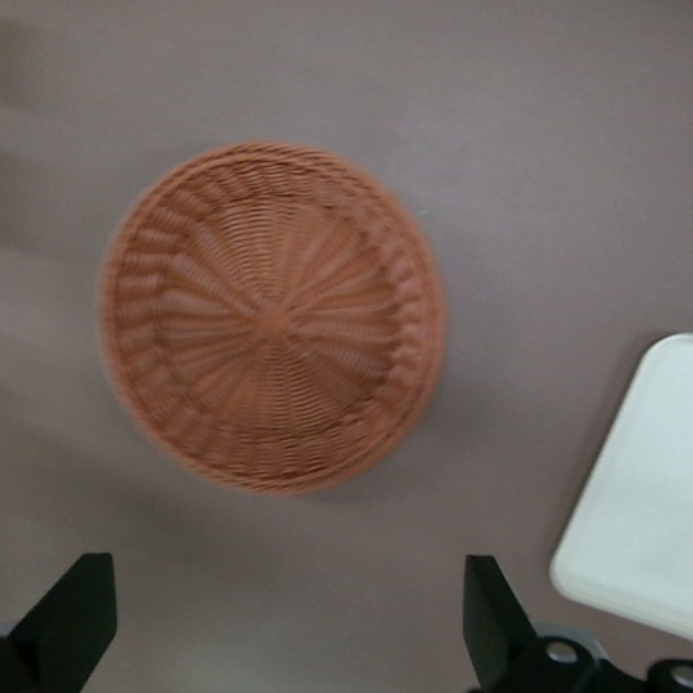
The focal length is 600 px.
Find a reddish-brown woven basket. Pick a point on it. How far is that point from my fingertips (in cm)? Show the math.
Where the fingertips would meet: at (294, 563), depth ≈ 16.3 cm
Reddish-brown woven basket: at (275, 296), depth ≈ 53.2 cm
Forward = object depth - fingertip depth = 53.2 - 16.3 = 36.9 cm
Right of the fingertips ≈ -4.4 cm
Down from the fingertips ≈ -12.0 cm
Distance = sqrt(forward^2 + right^2 + down^2) = sqrt(36.9^2 + (-4.4)^2 + (-12.0)^2) = 39.1 cm
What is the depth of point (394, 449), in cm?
55.9
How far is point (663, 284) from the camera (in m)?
0.506
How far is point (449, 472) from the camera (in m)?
0.559
